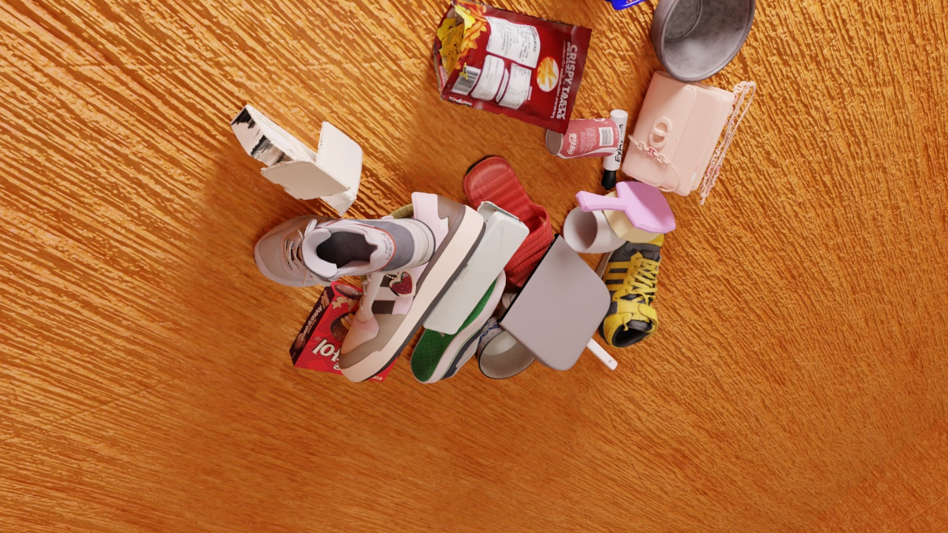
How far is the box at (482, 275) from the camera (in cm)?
95.8
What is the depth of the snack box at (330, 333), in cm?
101.0
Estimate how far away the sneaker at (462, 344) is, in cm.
106.1
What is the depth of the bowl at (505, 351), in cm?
113.1
